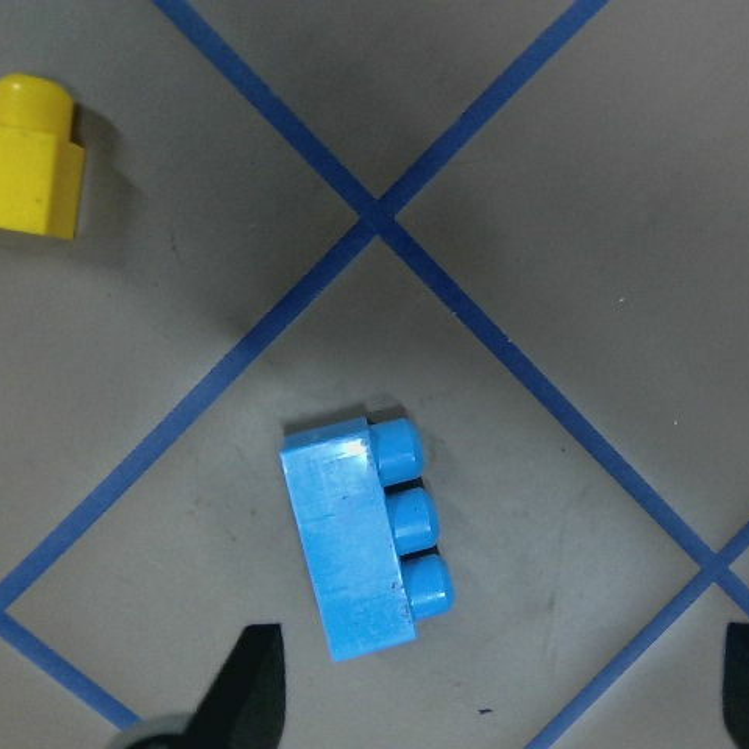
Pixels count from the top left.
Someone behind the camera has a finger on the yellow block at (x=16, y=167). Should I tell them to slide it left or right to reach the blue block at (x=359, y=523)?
Right.

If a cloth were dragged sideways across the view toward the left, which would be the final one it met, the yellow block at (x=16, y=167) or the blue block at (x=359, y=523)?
The yellow block.

